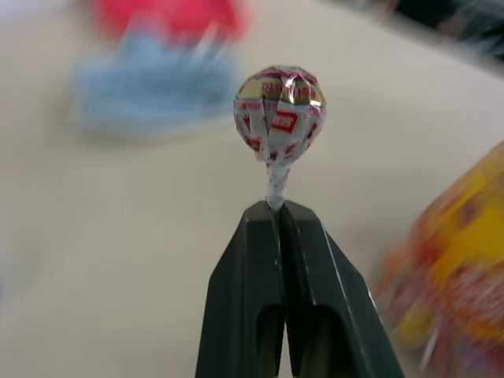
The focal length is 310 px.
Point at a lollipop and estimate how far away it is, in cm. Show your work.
Location: (280, 101)
Edges: (251, 147), (324, 117)
Apparent size = sqrt((324 - 251)^2 + (147 - 117)^2) = 79 px
Physical size: about 2.3 cm
Depth = focal length * physical size / apparent size = 310 * 2.3 / 79 = 9.0 cm
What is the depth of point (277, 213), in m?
0.090
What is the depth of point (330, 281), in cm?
6.2
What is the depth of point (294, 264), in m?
0.067
